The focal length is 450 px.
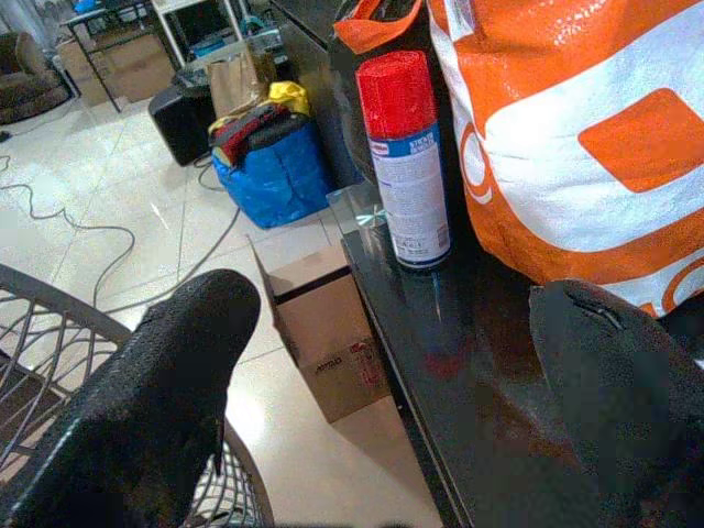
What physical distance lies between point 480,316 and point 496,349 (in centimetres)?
3.7

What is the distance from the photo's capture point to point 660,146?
24.8 cm

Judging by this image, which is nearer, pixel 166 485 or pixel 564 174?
pixel 166 485

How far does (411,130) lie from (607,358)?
0.301 metres

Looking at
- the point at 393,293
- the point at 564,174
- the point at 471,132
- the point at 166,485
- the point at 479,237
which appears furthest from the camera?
the point at 393,293

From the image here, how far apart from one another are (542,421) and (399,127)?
239 millimetres

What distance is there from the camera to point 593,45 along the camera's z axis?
225mm

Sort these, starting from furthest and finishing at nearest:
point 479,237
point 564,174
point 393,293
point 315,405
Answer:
point 315,405 → point 393,293 → point 479,237 → point 564,174

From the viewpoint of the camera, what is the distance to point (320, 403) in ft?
2.997

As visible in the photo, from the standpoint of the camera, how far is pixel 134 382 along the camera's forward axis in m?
0.063

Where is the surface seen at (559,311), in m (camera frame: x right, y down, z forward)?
(0.039, 0.009, 0.086)

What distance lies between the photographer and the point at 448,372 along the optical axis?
1.197 feet

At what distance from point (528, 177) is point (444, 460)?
0.201m

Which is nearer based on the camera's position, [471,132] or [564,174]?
[564,174]

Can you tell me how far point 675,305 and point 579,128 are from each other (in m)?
0.160

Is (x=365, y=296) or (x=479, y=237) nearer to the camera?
(x=479, y=237)

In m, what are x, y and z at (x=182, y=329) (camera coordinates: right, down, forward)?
(-0.028, 0.011, 0.073)

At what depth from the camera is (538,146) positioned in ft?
0.879

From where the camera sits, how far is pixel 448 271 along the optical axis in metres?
0.438

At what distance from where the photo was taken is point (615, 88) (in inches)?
9.21

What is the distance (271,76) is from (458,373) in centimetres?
138.7

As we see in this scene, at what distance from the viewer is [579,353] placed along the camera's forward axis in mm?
79

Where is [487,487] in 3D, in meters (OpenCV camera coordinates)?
(0.086, 0.147, 0.293)
